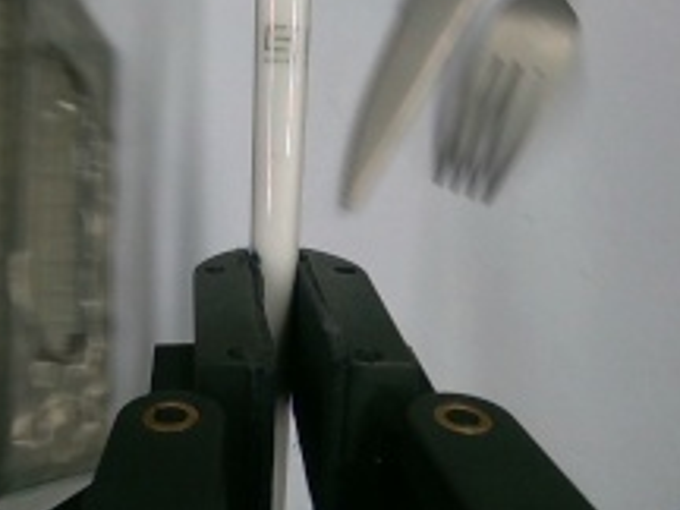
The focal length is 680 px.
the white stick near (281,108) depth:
8.8 centimetres
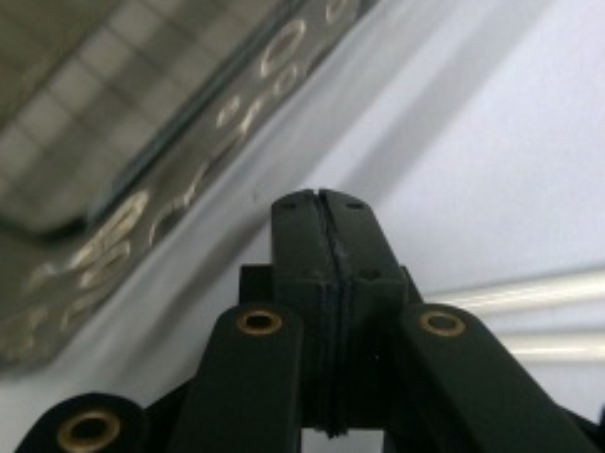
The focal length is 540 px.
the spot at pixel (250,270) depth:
8.6 centimetres
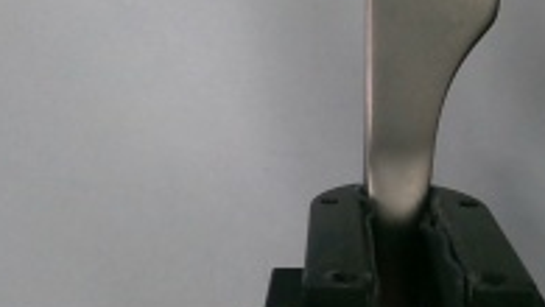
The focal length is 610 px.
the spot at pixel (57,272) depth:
14.9 centimetres
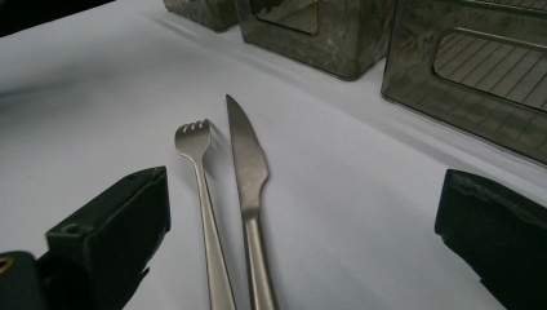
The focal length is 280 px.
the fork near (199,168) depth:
17.7 centimetres
